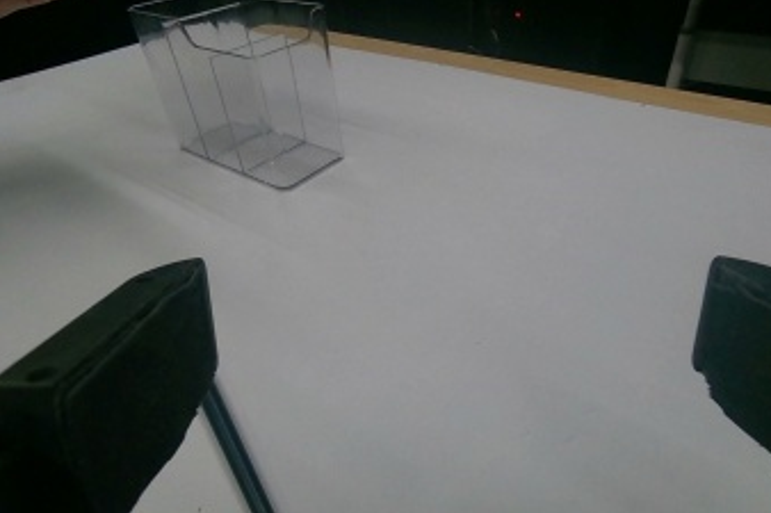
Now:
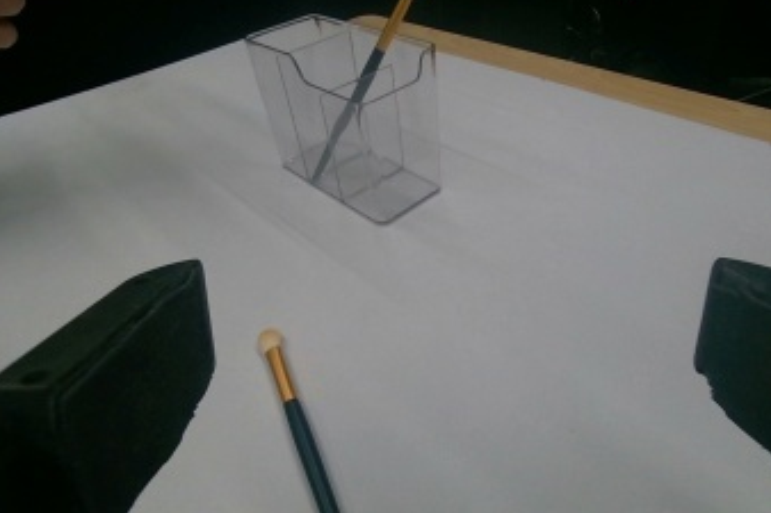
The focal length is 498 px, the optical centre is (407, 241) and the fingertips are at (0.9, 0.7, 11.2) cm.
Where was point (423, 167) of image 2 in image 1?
[324, 140]
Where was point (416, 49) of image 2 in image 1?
[305, 8]
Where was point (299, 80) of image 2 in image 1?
[188, 44]
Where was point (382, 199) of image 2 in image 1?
[283, 168]
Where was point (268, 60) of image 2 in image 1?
[154, 29]
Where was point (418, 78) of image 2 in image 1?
[310, 36]
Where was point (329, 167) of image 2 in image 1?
[230, 146]
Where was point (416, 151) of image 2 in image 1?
[317, 128]
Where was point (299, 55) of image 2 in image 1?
[188, 23]
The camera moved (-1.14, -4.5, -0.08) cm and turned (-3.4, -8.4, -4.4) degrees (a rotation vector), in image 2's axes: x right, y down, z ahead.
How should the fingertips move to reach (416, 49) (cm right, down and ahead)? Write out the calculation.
Match in image 1: (305, 8)
Lens distortion: small
With the camera's turn undone = (305, 8) rotated by (3.4, 8.4, 4.4) degrees = (397, -29)
Shift in y = -29 - 49 = -78 px
Pixels from centre = -29 - 241 = -270 px
Depth = (focal length · move down - pixels from centre · move ahead) / shift = (498 · (-4.5) - (-270) · (-0.08)) / (-78) = (-2241 - 21.6) / (-78) = -2262.6 / (-78) = 29.0 cm
Right of the camera = (x - centre x) · depth / focal length = (416 - 407) · 29.0 / 498 = 0.5 cm
Down from the camera = (y - centre y) · depth / focal length = (49 - 241) · 29.0 / 498 = -11.2 cm
Offset = (right, down, depth) - fingertips = (0.5, -11.2, 29.0) - (0.9, 0.7, 11.2) = (-0.4, -11.9, 17.8) cm
Between the fingers? no
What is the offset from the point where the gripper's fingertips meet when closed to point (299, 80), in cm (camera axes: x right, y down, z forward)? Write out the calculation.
Match in image 1: (188, 44)
Lens distortion: small
With the camera's turn undone = (188, 44) rotated by (3.4, 8.4, 4.4) degrees = (282, 7)
Shift in y = 7 - 80 = -73 px
Pixels from centre = 7 - 241 = -234 px
Depth = (focal length · move down - pixels from centre · move ahead) / shift = (498 · (-4.5) - (-234) · (-0.08)) / (-73) = (-2241 - 18.72) / (-73) = -2259.72 / (-73) = 31.0 cm
Right of the camera = (x - centre x) · depth / focal length = (299 - 407) · 31.0 / 498 = -6.7 cm
Down from the camera = (y - centre y) · depth / focal length = (80 - 241) · 31.0 / 498 = -10.0 cm
Offset = (right, down, depth) - fingertips = (-6.7, -10.0, 31.0) - (0.9, 0.7, 11.2) = (-7.6, -10.7, 19.8) cm
Between the fingers? no
